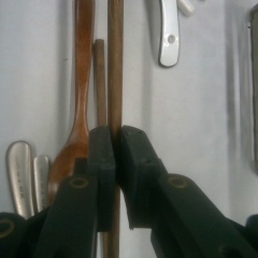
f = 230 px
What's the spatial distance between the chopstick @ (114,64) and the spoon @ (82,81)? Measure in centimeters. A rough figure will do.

8 cm

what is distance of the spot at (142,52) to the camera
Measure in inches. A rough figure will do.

8 in

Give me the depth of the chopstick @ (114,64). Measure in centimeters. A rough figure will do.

10 cm

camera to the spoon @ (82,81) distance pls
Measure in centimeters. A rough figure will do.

17 cm

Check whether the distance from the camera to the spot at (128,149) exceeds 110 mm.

No

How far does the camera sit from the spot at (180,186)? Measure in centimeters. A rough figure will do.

7 cm

